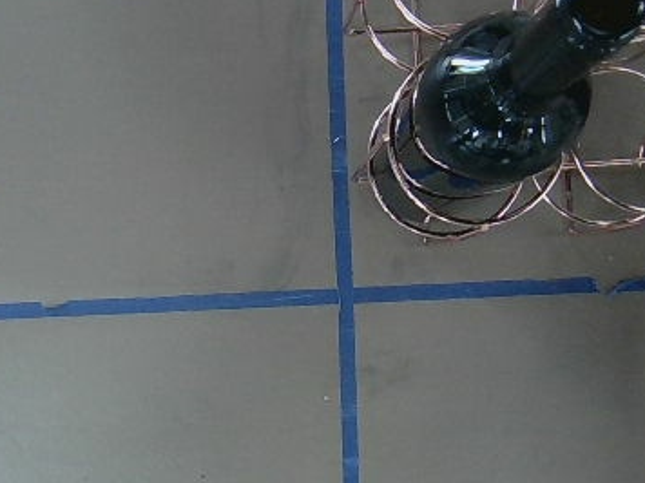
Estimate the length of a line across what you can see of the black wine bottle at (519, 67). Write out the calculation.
Actual size: about 6.5 cm
Edges: (493, 15), (561, 153)
Size in pixels = sqrt((561 - 493)^2 + (153 - 15)^2) = 154 px
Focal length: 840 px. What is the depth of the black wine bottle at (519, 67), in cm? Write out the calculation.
Distance from the camera = focal length * actual size / size in pixels = 840 * 6.5 / 154 = 35.5 cm
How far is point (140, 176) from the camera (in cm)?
52.1
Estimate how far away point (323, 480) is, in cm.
52.6
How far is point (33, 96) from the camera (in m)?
0.520
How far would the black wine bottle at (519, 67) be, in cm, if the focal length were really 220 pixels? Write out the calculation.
Distance from the camera = focal length * actual size / size in pixels = 220 * 6.5 / 154 = 9.3 cm
